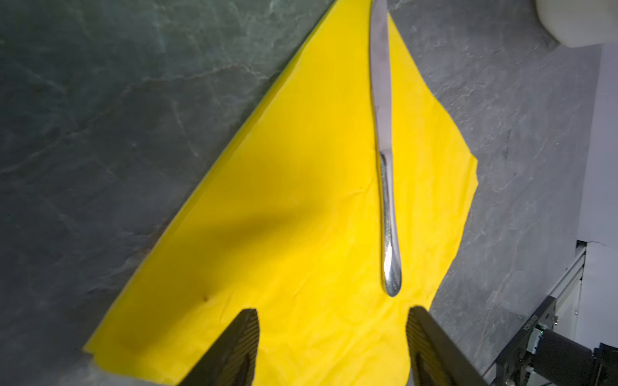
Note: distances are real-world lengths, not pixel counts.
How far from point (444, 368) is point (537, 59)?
0.344 m

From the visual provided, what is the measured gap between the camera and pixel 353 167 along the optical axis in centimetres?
14.6

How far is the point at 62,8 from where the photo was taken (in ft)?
0.269

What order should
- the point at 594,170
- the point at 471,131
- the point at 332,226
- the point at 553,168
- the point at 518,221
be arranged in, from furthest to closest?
the point at 594,170 > the point at 553,168 > the point at 518,221 > the point at 471,131 > the point at 332,226

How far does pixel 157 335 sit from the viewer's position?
10.7 centimetres

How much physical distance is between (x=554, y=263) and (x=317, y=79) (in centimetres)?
51.4

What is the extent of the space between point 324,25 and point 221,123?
70 millimetres

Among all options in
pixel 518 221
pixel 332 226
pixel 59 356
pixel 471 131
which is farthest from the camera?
pixel 518 221

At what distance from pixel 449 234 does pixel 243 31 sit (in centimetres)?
20.3

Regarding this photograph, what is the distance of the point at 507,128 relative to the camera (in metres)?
0.241

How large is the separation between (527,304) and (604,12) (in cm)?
34.4

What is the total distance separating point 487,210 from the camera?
0.801 feet

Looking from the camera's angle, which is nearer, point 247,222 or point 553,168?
point 247,222

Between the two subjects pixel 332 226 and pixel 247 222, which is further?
pixel 332 226

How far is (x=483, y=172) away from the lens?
0.228m

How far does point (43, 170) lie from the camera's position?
0.285ft

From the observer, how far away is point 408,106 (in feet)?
0.527

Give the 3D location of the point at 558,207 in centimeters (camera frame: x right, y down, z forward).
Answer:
(39.4, 2.1, 36.5)

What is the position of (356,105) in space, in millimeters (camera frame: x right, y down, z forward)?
(27, -47, 140)

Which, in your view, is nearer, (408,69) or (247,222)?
(247,222)

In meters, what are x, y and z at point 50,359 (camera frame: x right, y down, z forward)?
(-0.088, 0.053, 0.096)

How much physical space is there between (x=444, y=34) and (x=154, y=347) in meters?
0.240

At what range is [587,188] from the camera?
46.3 centimetres
